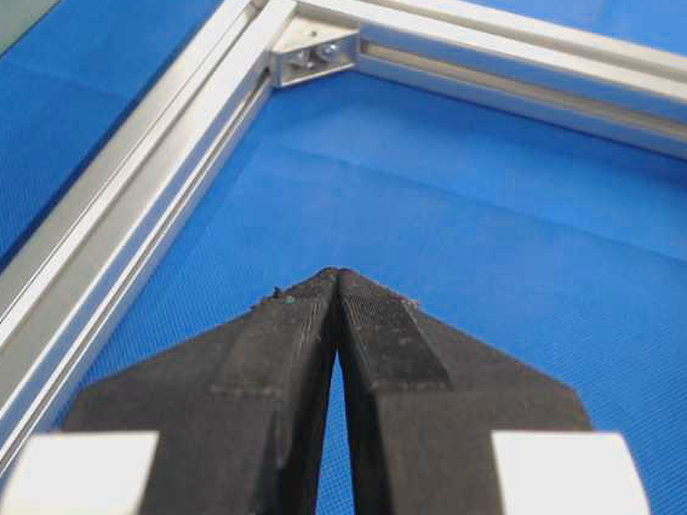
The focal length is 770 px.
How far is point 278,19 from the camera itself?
0.316 m

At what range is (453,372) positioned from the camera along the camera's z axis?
0.082 m

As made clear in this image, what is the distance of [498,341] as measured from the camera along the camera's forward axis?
0.258 m

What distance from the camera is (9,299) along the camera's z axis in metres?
0.225

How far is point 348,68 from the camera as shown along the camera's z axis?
33.6 cm

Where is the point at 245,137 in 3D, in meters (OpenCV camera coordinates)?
(-0.040, -0.049, 0.313)

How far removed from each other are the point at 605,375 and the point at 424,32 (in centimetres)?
15.3

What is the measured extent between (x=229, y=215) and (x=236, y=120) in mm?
45

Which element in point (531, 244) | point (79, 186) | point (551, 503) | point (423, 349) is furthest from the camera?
point (531, 244)

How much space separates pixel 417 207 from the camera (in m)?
0.294

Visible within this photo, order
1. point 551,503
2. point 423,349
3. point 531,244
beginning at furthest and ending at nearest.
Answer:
point 531,244 → point 423,349 → point 551,503

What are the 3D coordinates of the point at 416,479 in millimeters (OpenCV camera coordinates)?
(6, 18, 64)

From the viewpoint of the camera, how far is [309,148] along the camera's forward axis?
1.020 feet

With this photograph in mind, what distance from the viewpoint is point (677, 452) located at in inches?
9.31

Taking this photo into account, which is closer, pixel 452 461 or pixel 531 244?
pixel 452 461

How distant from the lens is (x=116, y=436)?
0.068 m

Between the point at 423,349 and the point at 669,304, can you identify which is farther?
the point at 669,304

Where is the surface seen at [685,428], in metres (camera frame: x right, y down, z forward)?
(0.107, 0.053, 0.242)

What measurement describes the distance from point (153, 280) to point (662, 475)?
0.571ft

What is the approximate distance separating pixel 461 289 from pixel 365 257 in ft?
0.117

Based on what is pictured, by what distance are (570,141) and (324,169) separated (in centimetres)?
10.4

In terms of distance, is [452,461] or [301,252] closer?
[452,461]

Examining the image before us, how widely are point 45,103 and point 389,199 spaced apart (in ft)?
0.492
